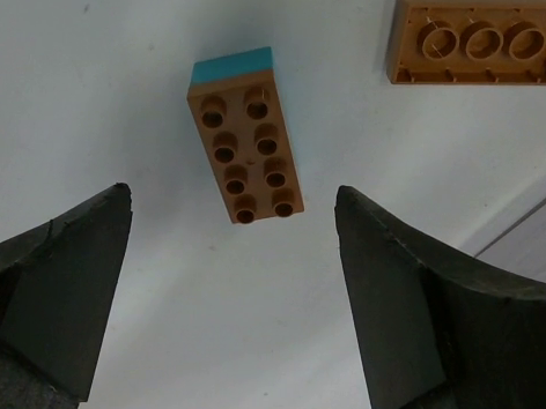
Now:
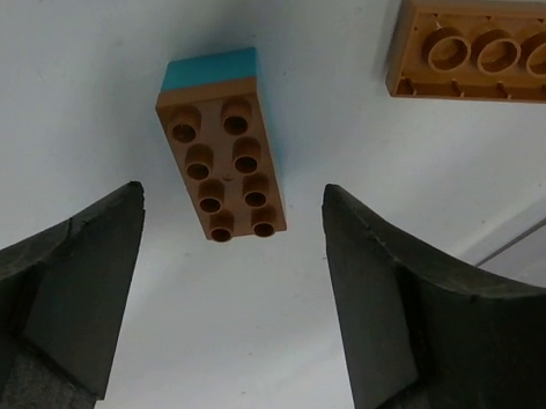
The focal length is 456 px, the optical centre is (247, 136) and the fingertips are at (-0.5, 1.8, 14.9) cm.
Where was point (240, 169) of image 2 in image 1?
[262, 151]
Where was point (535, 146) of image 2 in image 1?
[525, 128]
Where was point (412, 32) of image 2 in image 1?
[406, 26]
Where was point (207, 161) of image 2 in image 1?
[232, 145]
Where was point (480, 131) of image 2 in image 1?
[473, 114]
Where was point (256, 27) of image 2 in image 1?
[270, 28]
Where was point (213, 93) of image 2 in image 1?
[236, 83]
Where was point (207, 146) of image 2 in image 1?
[232, 133]
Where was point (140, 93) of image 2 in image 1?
[169, 90]
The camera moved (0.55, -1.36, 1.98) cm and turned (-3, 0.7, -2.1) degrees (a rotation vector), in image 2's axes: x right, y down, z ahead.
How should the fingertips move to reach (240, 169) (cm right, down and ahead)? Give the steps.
Same point in image 1: (262, 151)
Lens distortion: small
With the camera's turn undone = (262, 151) rotated by (3, -0.7, 2.1) degrees = (256, 128)
Parallax in y = 128 - 169 = -41 px
Pixels from centre = 128 - 136 = -8 px
Depth = (focal length × move down - pixels from centre × move ahead) / parallax = (456 × (-1.36) - (-8) × 1.98) / (-41) = (-620.16 - (-15.84)) / (-41) = -604.32 / (-41) = 14.7 cm
Right of the camera = (x - centre x) × depth / focal length = (240 - 247) × 14.7 / 456 = -0.2 cm
Down from the camera = (y - centre y) × depth / focal length = (169 - 136) × 14.7 / 456 = 1.1 cm
From the fingertips = (right, down, depth) - fingertips = (-0.2, 1.1, 14.7) - (-0.5, 1.8, 14.9) = (0.3, -0.7, -0.2) cm
Between the fingers? yes
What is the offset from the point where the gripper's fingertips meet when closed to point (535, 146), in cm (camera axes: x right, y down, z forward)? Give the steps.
Same point in image 1: (525, 128)
Lens distortion: small
With the camera's turn undone = (525, 128) rotated by (3, -0.7, 2.1) degrees = (518, 114)
Parallax in y = 114 - 146 = -32 px
Pixels from centre = 114 - 136 = -22 px
Depth = (focal length × move down - pixels from centre × move ahead) / parallax = (456 × (-1.36) - (-22) × 1.98) / (-32) = (-620.16 - (-43.56)) / (-32) = -576.6 / (-32) = 18.0 cm
Right of the camera = (x - centre x) × depth / focal length = (535 - 247) × 18.0 / 456 = 11.4 cm
Down from the camera = (y - centre y) × depth / focal length = (146 - 136) × 18.0 / 456 = 0.4 cm
From the fingertips = (right, down, depth) - fingertips = (11.4, 0.4, 18.0) - (-0.5, 1.8, 14.9) = (11.9, -1.4, 3.1) cm
Between the fingers? no
